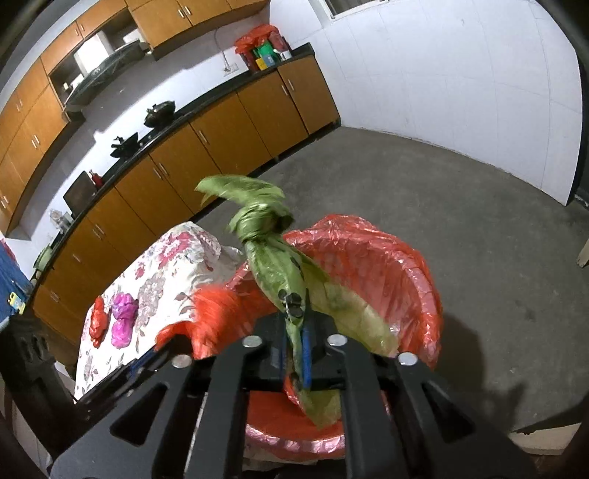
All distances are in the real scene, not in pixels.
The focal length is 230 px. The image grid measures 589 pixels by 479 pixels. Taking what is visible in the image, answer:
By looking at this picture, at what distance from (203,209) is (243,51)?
1557 millimetres

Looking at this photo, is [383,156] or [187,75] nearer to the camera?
[383,156]

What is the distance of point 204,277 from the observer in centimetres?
41.2

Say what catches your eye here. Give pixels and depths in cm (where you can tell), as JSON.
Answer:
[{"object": "knotted green bag", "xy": [272, 258], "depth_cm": 11.2}, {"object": "red bag", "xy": [98, 321]}, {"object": "orange bag", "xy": [206, 317]}]

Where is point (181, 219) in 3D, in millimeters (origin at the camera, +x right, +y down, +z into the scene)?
(-918, -162, 1692)

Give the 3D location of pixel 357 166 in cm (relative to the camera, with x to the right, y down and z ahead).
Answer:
(40.1, -45.8, 134.8)

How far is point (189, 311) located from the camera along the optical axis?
31.9 centimetres

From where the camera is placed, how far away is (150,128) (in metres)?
1.624

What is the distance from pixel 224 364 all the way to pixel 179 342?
11.3 centimetres

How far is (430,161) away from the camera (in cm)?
108.0

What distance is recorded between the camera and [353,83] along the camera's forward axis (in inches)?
54.67

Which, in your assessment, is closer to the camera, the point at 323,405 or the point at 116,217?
the point at 323,405

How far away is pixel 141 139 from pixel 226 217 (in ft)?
3.904

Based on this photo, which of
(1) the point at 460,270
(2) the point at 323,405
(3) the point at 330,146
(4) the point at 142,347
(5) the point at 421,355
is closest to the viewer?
(2) the point at 323,405

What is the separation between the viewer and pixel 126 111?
4.714ft

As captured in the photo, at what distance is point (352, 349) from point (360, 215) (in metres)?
1.030

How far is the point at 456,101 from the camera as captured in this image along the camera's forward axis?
2.621 feet

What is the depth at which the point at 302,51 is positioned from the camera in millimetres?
1490
